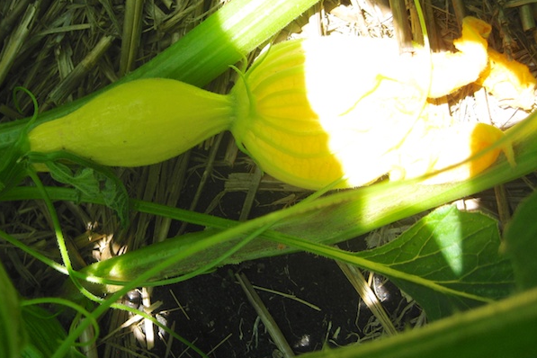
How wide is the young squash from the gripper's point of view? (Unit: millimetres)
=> It's about 62 millimeters across.
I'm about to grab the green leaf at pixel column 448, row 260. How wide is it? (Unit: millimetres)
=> I'd say 43 millimeters.
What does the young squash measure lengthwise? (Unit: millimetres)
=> I make the young squash about 207 millimeters.
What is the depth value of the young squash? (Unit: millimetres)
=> The young squash sits about 410 millimeters away.
